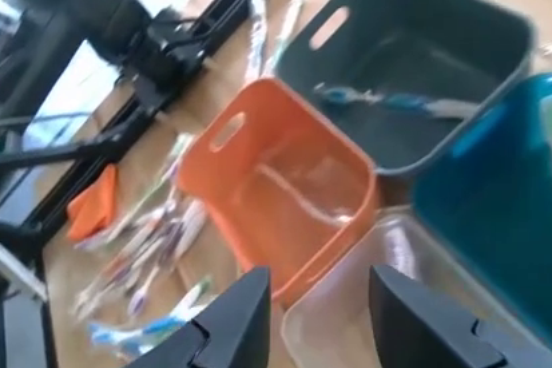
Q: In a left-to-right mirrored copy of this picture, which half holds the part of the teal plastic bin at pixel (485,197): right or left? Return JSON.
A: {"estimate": "left"}
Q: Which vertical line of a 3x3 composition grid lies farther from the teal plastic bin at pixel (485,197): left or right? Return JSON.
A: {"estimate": "left"}
